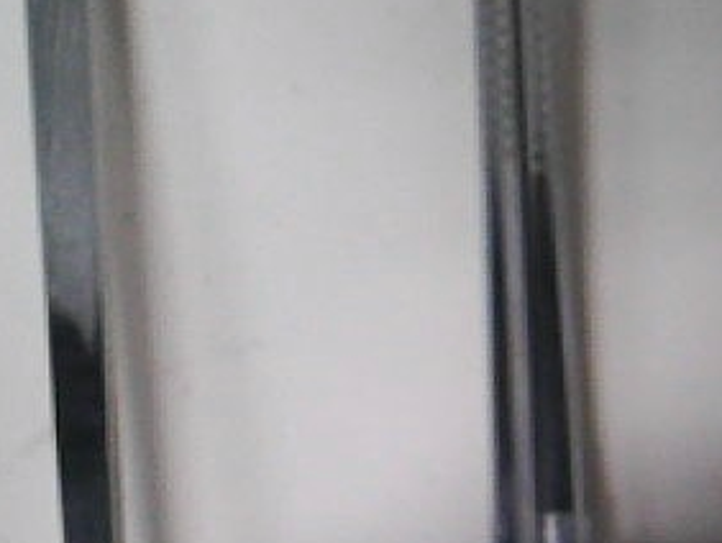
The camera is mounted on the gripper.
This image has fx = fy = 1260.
Query: How far off is the spot at (60, 462) from whoever took this picture? Give it in inches.
Result: 5.8
Query: How long would a straight line from the spot at (3, 454) to the spot at (121, 324) be? Give it in inches.
Result: 0.8
Query: How much extra distance from the camera does the spot at (70, 39) have compared with the spot at (574, 242)? Give it in inches.
Result: 0.8
Query: How far apart are the spot at (70, 39) and the spot at (290, 60) in real space, point to point? Give it in inches.
Result: 1.0
Query: Estimate the camera's range to the spot at (3, 454). Give it in inches.
Result: 6.0
Query: 14 inches — is the spot at (290, 60) closer than that to the camera? (Y/N)
Result: Y
Query: The spot at (60, 462) is how far from the spot at (574, 242)? Give it in inches.
Result: 2.5
